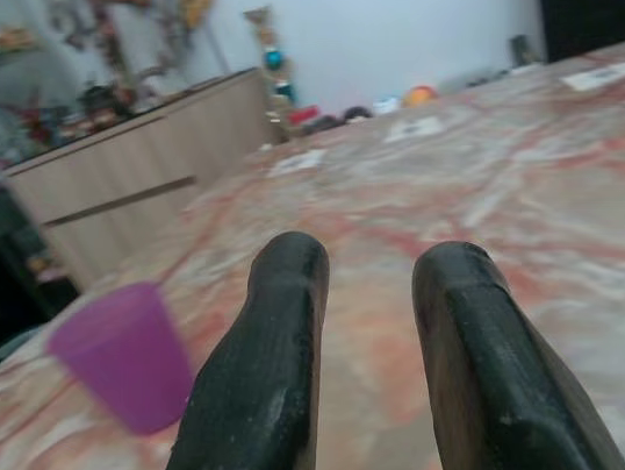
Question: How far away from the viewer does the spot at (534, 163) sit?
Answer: The depth is 19.3 inches.

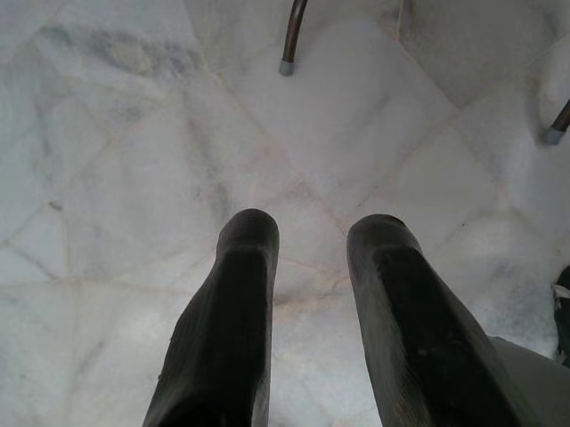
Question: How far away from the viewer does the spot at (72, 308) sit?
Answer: The depth is 28.9 inches.

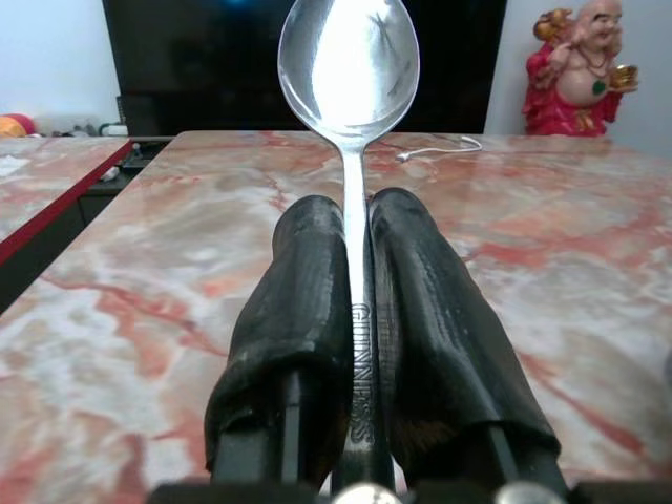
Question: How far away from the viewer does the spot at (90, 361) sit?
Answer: The depth is 10.6 inches.

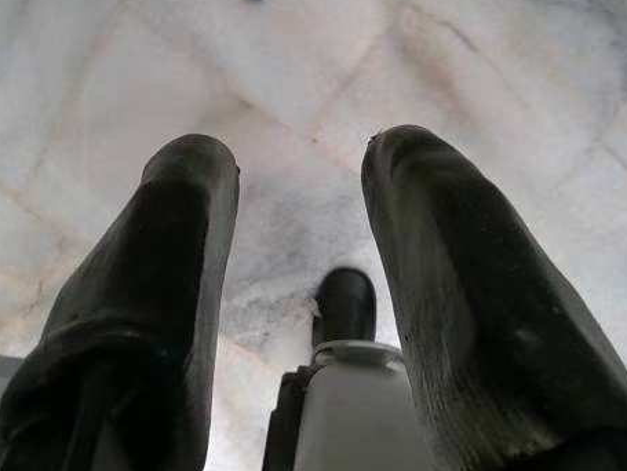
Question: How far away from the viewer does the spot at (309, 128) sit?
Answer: The depth is 25.6 inches.

